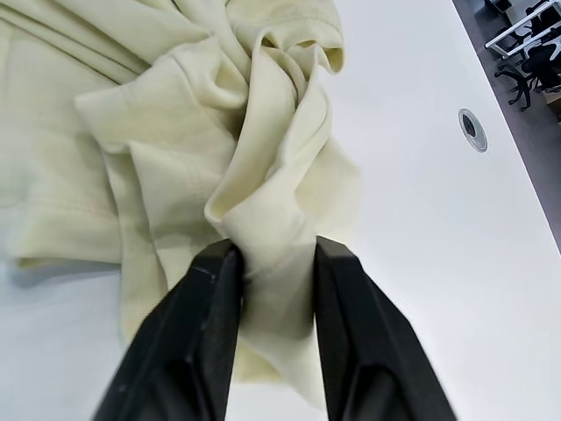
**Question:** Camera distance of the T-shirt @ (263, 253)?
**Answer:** 8.0 centimetres

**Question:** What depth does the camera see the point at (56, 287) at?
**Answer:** 9.6 centimetres

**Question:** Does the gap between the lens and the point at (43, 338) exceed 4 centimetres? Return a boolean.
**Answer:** True

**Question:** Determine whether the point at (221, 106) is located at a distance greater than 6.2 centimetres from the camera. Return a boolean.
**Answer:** True

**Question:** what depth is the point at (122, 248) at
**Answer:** 10.6 centimetres

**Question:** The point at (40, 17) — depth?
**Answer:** 10.5 centimetres

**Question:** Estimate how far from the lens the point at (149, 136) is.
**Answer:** 9.9 centimetres

